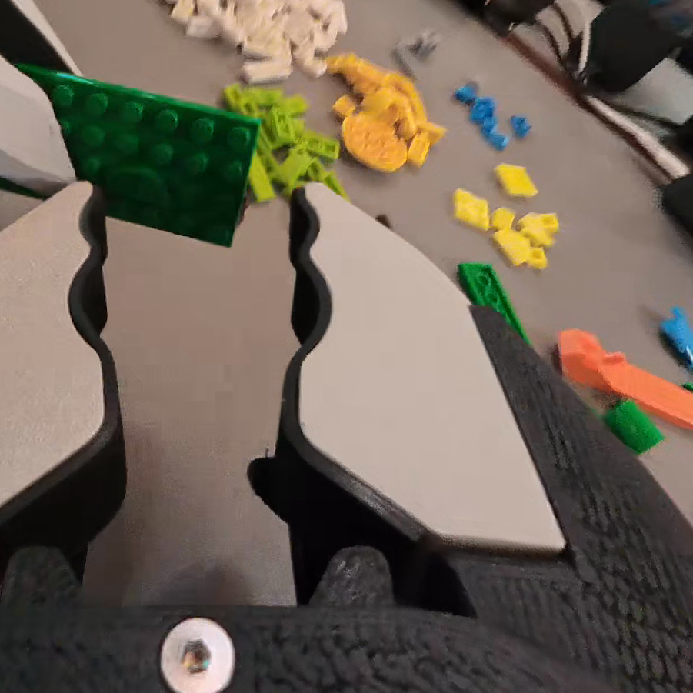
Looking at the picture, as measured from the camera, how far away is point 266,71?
256mm

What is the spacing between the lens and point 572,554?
0.240ft

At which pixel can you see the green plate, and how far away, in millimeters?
(152, 145), 126 millimeters

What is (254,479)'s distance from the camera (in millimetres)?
178

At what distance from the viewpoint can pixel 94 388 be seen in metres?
0.076

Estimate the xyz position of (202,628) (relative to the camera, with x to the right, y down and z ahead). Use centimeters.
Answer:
(-1.3, 2.3, 5.6)

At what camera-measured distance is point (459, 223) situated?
283 millimetres

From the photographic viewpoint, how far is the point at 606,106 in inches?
15.85

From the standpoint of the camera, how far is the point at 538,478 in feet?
0.259

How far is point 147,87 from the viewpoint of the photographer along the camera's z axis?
22.1cm
